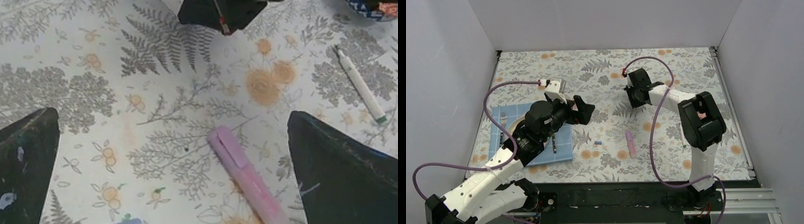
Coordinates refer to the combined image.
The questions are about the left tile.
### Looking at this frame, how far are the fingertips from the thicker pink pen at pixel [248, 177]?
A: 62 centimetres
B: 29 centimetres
B

